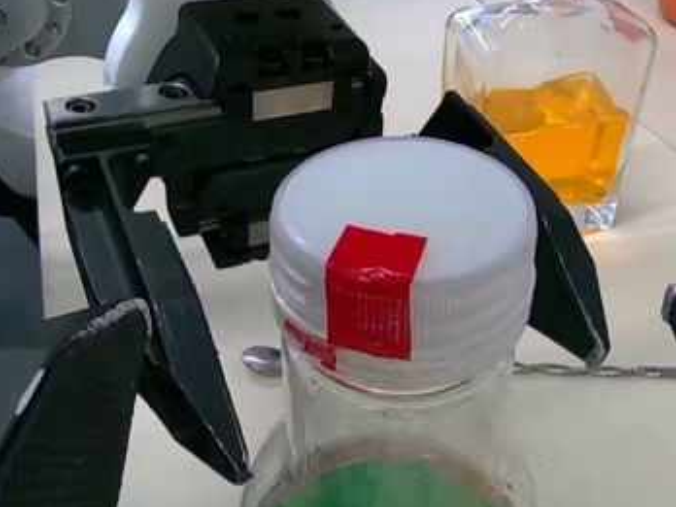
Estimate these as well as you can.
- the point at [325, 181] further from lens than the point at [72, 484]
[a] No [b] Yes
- [b] Yes
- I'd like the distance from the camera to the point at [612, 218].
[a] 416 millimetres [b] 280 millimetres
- [a] 416 millimetres
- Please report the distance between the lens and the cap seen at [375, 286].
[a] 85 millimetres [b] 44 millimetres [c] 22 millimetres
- [a] 85 millimetres
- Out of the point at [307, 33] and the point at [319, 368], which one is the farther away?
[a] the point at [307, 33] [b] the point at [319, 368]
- [a] the point at [307, 33]
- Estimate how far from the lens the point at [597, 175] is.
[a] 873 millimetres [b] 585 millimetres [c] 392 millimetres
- [c] 392 millimetres
